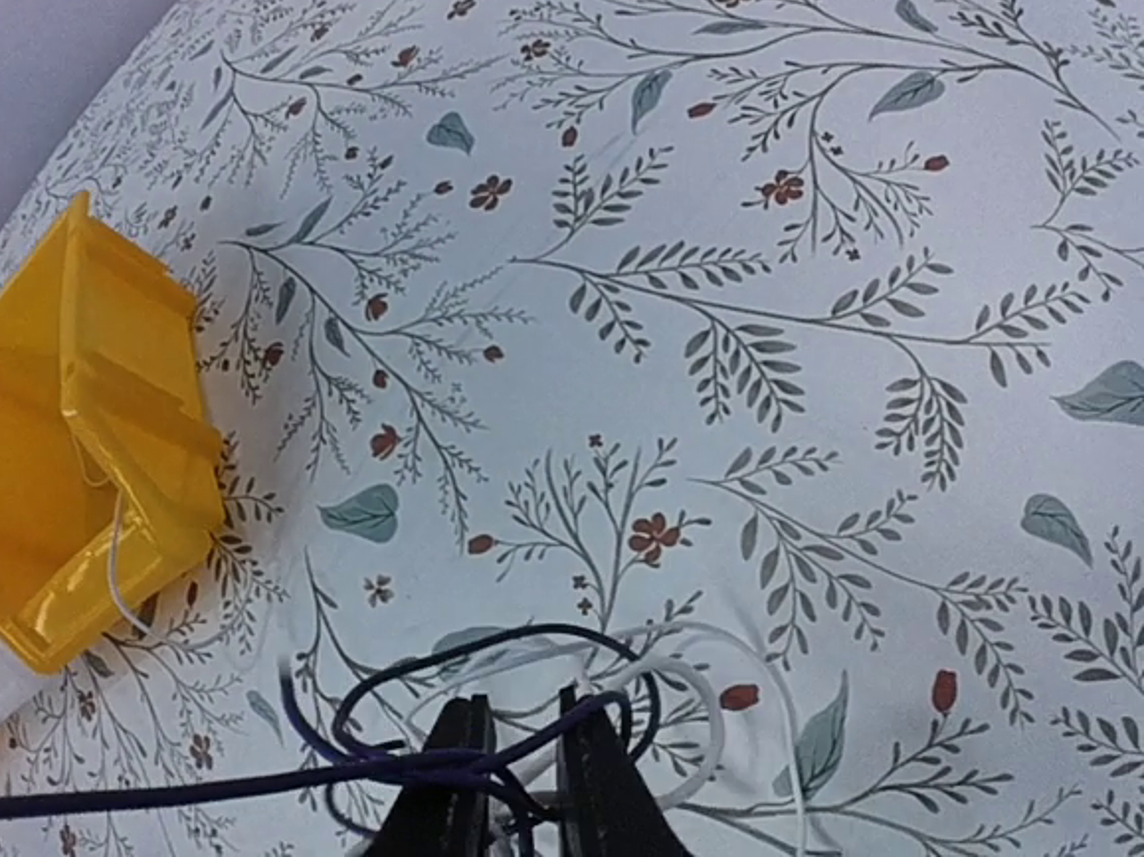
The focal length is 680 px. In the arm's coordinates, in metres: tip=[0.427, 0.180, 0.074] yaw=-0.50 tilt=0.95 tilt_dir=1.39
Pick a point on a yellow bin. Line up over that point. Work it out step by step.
Yellow bin: at (78, 410)
Going straight down, the gripper lands at: (642, 698)
Offset right in the image: about -0.153 m
Offset up in the image: about 0.080 m
Image right, in the arm's axes = (cos(yaw), sin(yaw)) = (cos(-0.50), sin(-0.50)) = (0.878, -0.479)
Image up, in the arm's axes = (-sin(yaw), cos(yaw)) = (0.479, 0.878)
Move = offset right * image right + offset up * image up = -0.153 * (0.878, -0.479) + 0.080 * (0.479, 0.878) = (-0.096, 0.144) m
Goal = tip + move = (0.427, 0.180) + (-0.096, 0.144) = (0.331, 0.324) m
Length of the move = sqrt((-0.096)^2 + 0.144^2) = 0.173 m
Already lined up (within 0.02 m)? 0.173 >= 0.02, so no
